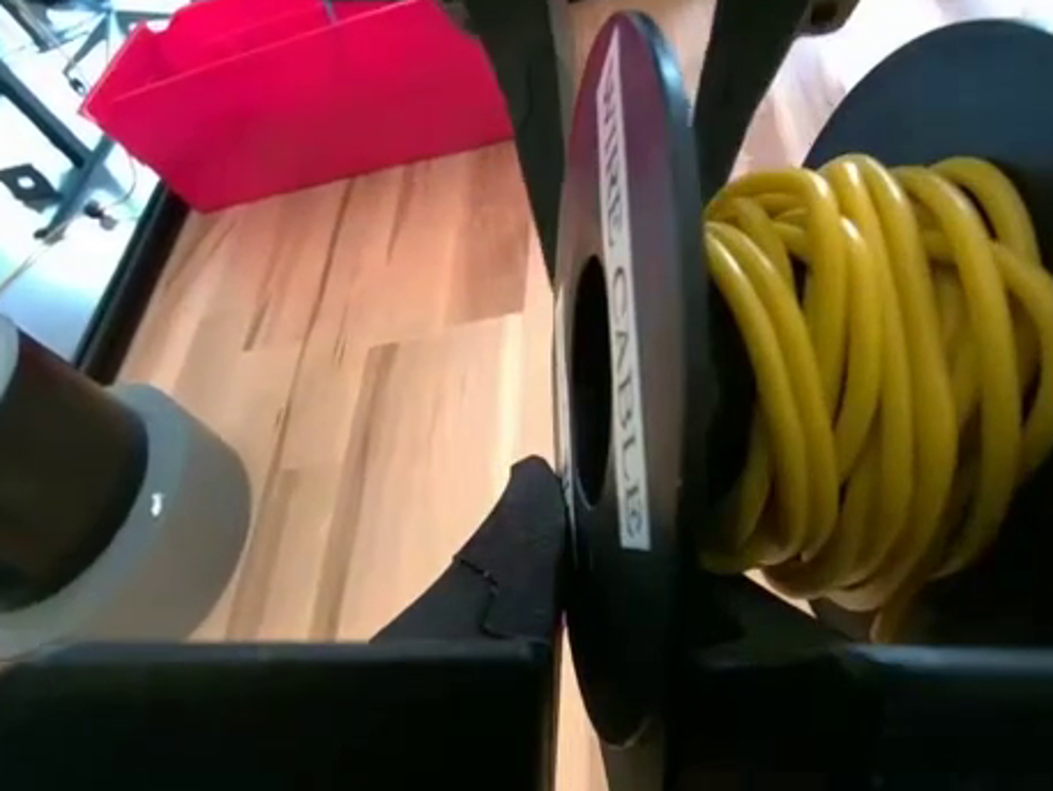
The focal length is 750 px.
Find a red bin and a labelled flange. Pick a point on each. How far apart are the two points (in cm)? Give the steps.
Red bin: pixel (291, 91), depth ≈ 44.5 cm
Labelled flange: pixel (634, 377), depth ≈ 6.7 cm
Difference across the image ≈ 21.8 cm
Depth difference = 44.5 - 6.7 = 37.8 cm
Straight-line distance = √(difference across the image² + depth difference²) = √(21.8² + 37.8²) = 43.6 cm
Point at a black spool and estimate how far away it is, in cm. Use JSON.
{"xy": [1, 529], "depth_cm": 28.2}
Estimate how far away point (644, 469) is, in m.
0.07
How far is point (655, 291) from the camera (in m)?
0.06
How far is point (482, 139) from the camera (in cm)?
46.6
